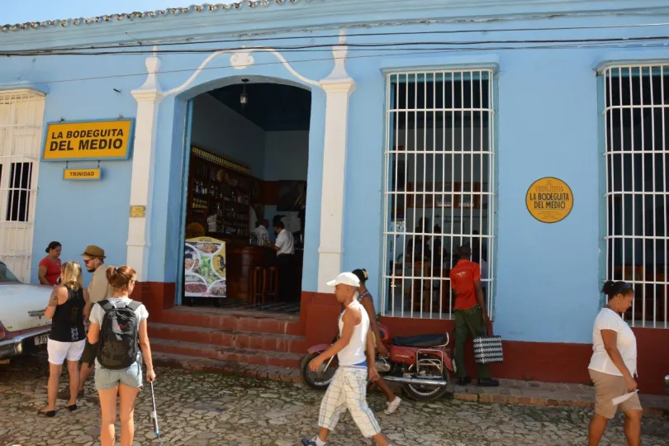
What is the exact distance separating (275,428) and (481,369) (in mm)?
2721

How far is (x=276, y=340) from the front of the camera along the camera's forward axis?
7.21 meters

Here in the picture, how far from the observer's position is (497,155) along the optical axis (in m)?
6.98

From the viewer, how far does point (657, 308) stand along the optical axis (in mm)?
6859

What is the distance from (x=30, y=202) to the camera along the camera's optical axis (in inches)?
343

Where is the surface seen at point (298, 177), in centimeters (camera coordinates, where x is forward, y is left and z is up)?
(1340, 92, 117)

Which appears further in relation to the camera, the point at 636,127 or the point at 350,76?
the point at 636,127

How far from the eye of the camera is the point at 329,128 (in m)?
7.39

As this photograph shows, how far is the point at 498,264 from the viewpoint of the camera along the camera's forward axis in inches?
270

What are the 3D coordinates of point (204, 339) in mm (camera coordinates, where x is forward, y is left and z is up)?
(7500, 1865, -1675)

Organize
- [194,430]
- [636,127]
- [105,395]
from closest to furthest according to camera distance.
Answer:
1. [105,395]
2. [194,430]
3. [636,127]

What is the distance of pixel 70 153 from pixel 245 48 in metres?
3.32

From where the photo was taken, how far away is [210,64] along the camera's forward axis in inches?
318

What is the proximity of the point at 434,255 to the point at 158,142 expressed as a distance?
4.62 meters

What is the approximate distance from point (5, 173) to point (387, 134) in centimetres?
656

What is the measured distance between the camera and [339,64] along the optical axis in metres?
7.49

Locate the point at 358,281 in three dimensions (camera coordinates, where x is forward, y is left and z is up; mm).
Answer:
(4242, -191, -472)

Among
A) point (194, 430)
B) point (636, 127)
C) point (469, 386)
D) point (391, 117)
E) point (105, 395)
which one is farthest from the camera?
point (636, 127)

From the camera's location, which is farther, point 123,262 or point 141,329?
point 123,262

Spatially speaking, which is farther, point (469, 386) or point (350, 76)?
point (350, 76)

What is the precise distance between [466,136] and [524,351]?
16.1ft

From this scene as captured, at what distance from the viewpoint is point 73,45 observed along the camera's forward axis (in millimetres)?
8742

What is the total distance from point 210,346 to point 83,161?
3722 millimetres
